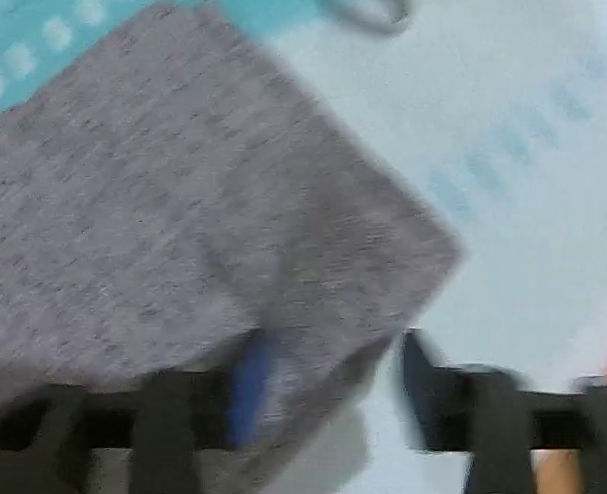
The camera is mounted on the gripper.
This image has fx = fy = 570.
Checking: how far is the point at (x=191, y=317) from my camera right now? Roughly 16cm
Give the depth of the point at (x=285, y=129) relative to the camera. Roughly 20cm
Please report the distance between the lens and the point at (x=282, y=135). Roughly 20cm
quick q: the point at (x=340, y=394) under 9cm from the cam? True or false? False
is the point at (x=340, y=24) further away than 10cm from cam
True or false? True
